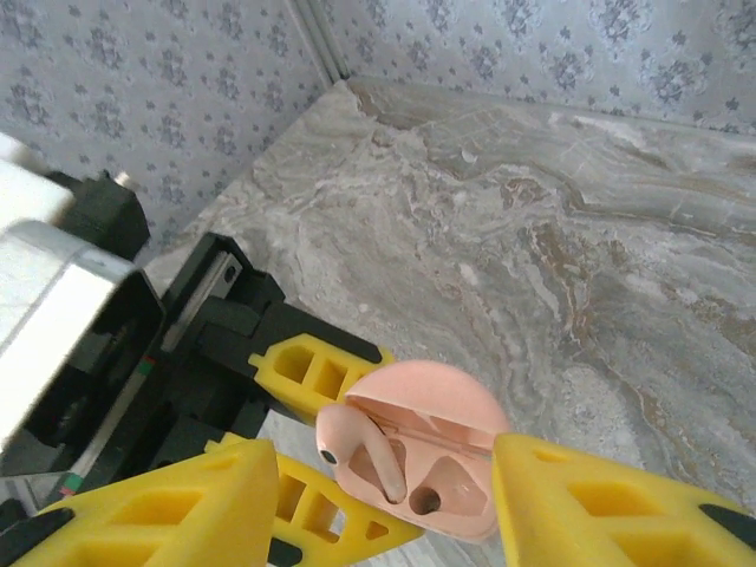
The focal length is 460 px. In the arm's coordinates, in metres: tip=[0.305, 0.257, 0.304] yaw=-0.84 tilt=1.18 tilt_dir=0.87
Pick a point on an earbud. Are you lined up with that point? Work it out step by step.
Earbud: pixel (345, 428)
Going straight down, the gripper lands at: (426, 501)
Gap right in the picture ~ -0.016 m
Gap up in the picture ~ 0.015 m
Picture right, in the arm's axes = (cos(yaw), sin(yaw)) = (cos(-0.84), sin(-0.84)) = (0.667, -0.745)
Picture up, in the arm's axes = (-sin(yaw), cos(yaw)) = (0.745, 0.667)
Move = gap right * picture right + gap up * picture up = -0.016 * (0.667, -0.745) + 0.015 * (0.745, 0.667) = (0.001, 0.022) m
Goal = tip + move = (0.305, 0.257) + (0.001, 0.022) = (0.306, 0.279) m
Length of the move = sqrt(0.001**2 + 0.022**2) = 0.022 m
Lined up (within 0.02 m)? 0.022 >= 0.02, so no
